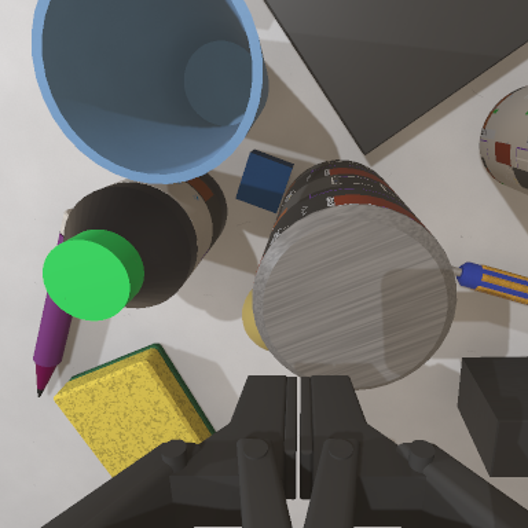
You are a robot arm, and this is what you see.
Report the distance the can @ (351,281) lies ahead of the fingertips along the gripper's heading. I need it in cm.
3 cm
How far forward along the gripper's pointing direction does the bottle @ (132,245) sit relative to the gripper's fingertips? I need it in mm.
62 mm
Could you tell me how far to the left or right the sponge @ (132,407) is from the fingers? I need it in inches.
4 in to the left
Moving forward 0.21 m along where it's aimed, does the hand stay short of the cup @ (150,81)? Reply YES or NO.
NO
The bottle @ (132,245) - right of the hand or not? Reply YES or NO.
NO
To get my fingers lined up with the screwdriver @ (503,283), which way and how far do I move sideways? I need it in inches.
5 in to the right
